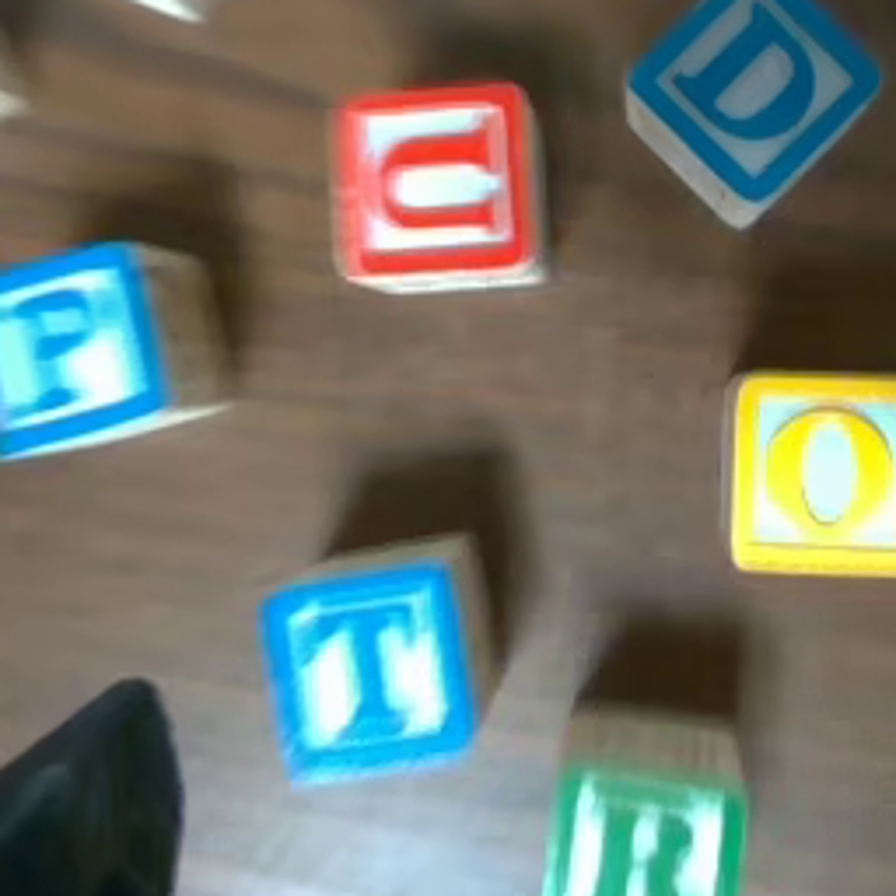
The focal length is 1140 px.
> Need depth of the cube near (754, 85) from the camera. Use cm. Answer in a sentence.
It's roughly 17.8 cm from the lens.
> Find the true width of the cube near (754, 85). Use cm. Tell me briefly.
About 3.4 cm, judging by the image.
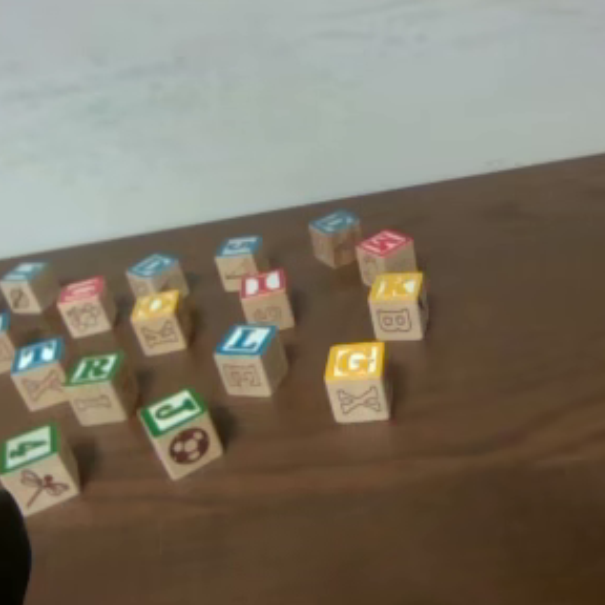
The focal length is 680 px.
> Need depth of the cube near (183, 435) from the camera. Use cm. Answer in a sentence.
It's roughly 34.3 cm from the lens.
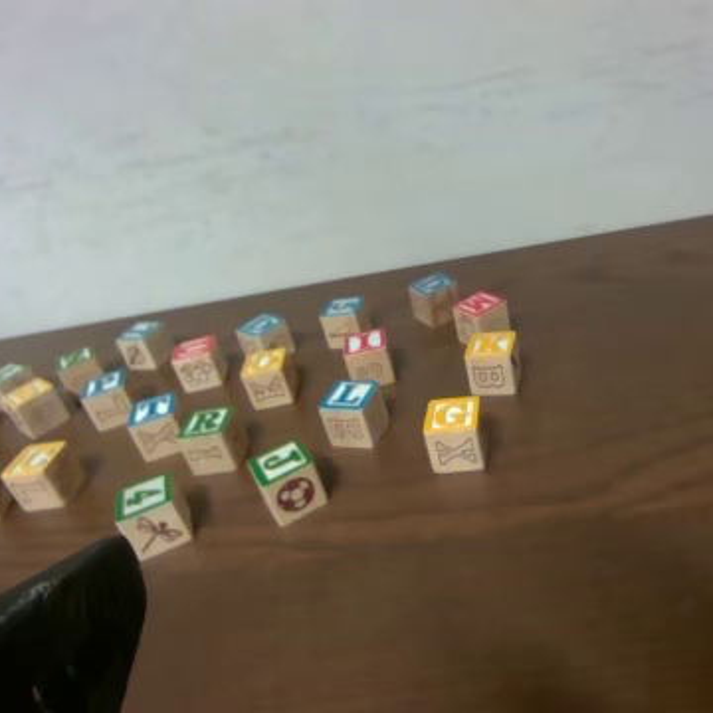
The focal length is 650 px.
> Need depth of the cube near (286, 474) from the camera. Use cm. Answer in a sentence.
It's roughly 34.1 cm from the lens.
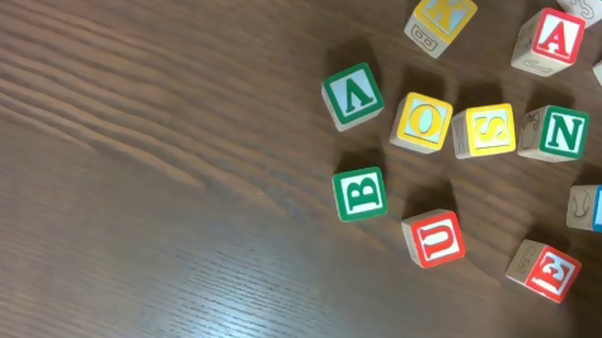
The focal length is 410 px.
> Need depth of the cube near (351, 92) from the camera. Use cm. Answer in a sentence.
It's roughly 25.2 cm from the lens.
